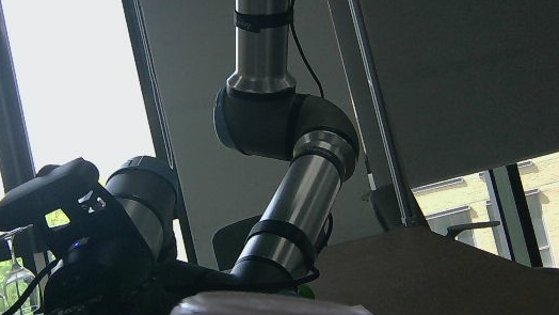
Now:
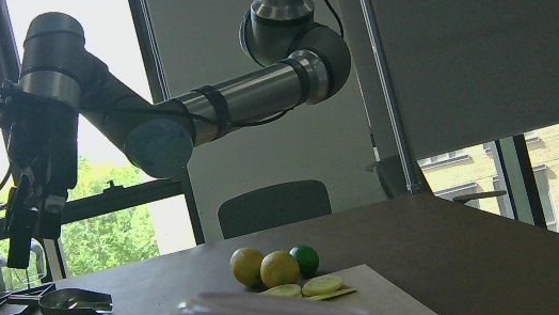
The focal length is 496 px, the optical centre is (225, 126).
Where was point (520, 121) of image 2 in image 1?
[513, 150]
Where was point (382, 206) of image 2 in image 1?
[377, 240]
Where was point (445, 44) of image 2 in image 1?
[439, 73]
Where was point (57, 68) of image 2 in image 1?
moved
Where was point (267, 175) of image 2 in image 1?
[262, 201]
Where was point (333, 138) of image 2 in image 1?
hidden
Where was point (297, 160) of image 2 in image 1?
hidden
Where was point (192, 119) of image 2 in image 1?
moved
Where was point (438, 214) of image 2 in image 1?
[433, 250]
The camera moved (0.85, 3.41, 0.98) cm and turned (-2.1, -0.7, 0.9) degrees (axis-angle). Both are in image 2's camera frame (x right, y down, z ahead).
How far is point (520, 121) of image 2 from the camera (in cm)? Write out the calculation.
In image 1: (513, 150)
Lens distortion: small
Without the rotation = (513, 150) rotated by (2.1, 0.7, -0.9) degrees = (521, 127)
Shift in y = 127 - 121 = 6 px, too small to triangulate
Depth ≈ 254.5 cm
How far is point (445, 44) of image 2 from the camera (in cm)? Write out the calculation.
In image 1: (439, 73)
Lens distortion: small
Without the rotation = (439, 73) rotated by (2.1, 0.7, -0.9) degrees = (446, 51)
Shift in y = 51 - 44 = 7 px, too small to triangulate
Depth ≈ 255.8 cm
